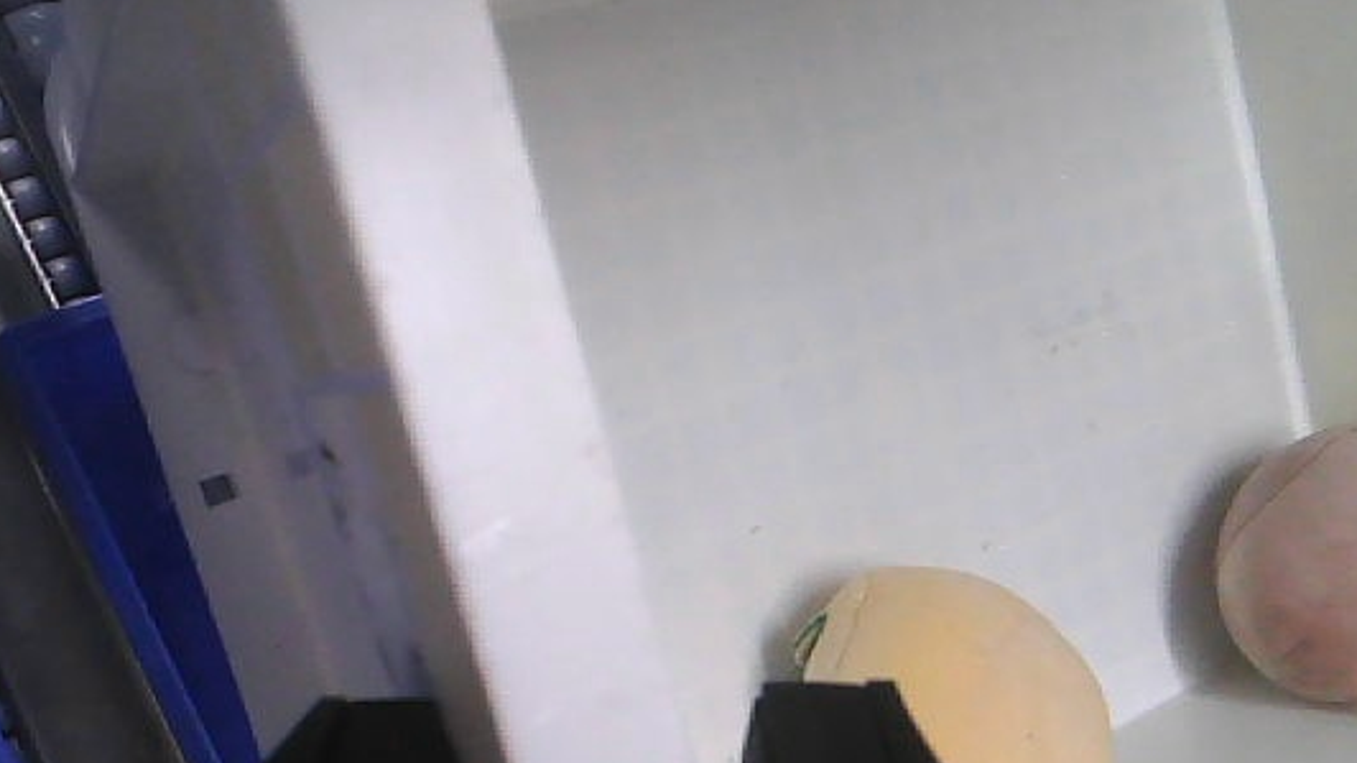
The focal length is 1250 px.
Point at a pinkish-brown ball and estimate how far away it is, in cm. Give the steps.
Position in the image: (1337, 562)
Edges: (1331, 429), (1331, 703)
Size in the image = 703 - 429 = 274 px
True size ~ 8.7 cm
Depth = focal length * true size / size in the image = 1250 * 8.7 / 274 = 39.7 cm
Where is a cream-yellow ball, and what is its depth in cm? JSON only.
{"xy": [980, 710], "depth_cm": 32.6}
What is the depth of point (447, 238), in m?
0.097
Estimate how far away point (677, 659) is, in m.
0.319
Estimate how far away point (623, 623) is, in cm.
10.2
